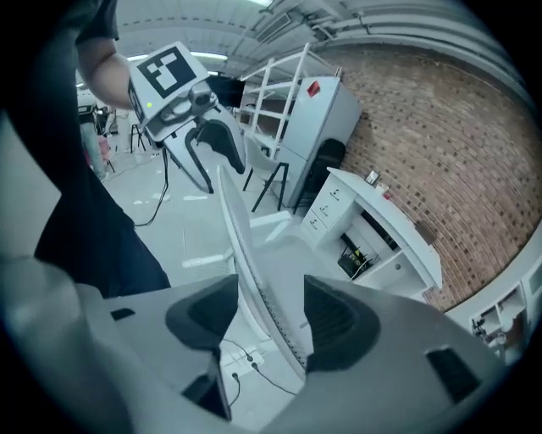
I need to know which of the spot at 370,271 and the spot at 264,129 is farther from the camera. Reply in plain English.
I think the spot at 264,129.
From the camera, how far is the spot at 330,106? (in inches) Reply in plain English.
It's 33in away.
Next: the spot at 171,112 or the spot at 373,184, which is closer to the camera? Reply in plain English.
Pretty sure it's the spot at 171,112.
